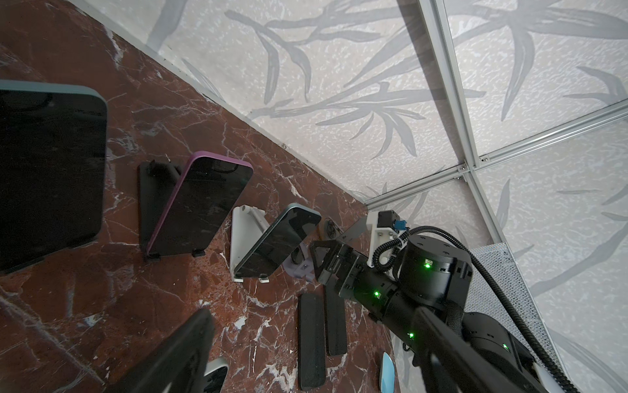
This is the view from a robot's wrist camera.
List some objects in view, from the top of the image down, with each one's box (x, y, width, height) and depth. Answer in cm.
pink smartphone: [146, 151, 107, 106]; 23.4 cm
black phone stand: [138, 160, 67, 101]; 30.5 cm
silver smartphone: [234, 203, 87, 75]; 31.4 cm
white phone stand: [230, 205, 40, 78]; 39.9 cm
black rectangular bar: [298, 293, 28, 98]; 40.9 cm
light blue object: [380, 352, 15, 41]; 58.5 cm
silver smartphone: [203, 357, 25, 36]; 16.7 cm

